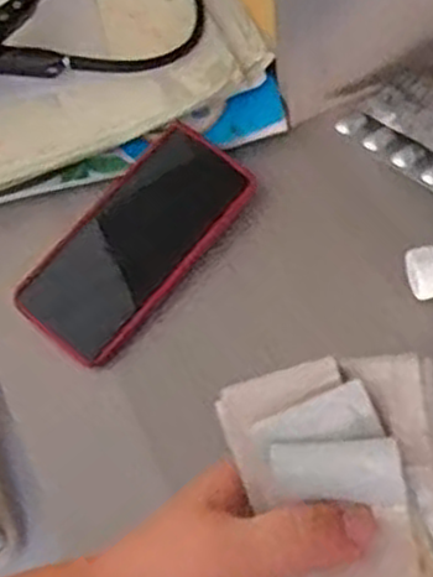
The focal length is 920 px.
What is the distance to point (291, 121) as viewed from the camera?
0.641m

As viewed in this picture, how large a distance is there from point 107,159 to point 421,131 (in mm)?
218

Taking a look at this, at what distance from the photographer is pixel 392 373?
0.381 meters

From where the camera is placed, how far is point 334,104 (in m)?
0.652

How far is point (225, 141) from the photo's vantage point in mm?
651

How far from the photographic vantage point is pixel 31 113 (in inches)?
25.44

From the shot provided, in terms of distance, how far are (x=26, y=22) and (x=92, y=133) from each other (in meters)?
0.092

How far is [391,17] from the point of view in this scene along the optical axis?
0.598 meters

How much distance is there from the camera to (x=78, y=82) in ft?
2.128

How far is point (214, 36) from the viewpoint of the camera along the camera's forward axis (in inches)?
25.48

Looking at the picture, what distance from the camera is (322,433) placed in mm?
373

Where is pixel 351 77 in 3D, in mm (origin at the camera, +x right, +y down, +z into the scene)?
(96, -150, 637)

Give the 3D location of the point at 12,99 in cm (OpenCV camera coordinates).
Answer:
(-14.1, -13.2, 64.6)

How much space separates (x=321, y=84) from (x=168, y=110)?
108mm

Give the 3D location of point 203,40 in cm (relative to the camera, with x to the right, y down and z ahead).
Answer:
(-1.0, -17.9, 65.0)
